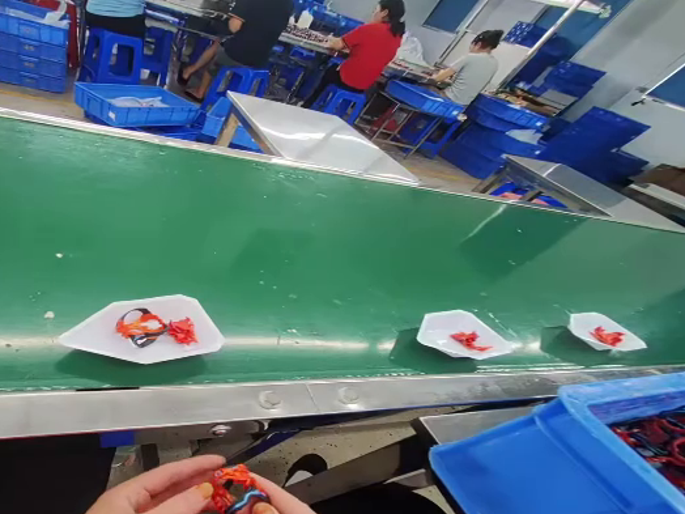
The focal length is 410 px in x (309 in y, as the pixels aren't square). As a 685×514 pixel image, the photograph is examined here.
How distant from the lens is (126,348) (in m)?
0.29

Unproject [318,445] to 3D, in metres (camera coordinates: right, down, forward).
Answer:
(-0.053, 0.692, 1.105)

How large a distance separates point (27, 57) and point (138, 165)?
8.552ft

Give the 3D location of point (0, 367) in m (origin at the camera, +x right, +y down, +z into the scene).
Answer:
(-0.245, 0.104, 0.230)

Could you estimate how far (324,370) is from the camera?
1.283 feet

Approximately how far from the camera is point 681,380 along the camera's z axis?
41.3 cm

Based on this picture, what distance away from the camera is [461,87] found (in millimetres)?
4470

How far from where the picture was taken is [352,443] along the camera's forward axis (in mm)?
1217

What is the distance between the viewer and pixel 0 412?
0.665 feet

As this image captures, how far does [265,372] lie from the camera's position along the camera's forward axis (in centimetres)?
35.6

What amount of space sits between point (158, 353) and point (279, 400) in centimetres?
11.5

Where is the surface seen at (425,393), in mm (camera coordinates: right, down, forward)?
(79, 180, 436)

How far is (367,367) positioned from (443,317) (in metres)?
0.16

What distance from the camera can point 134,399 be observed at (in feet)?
0.87

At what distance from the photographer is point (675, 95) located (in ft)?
27.25

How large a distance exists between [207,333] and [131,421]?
4.52 inches

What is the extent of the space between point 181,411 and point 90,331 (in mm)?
113
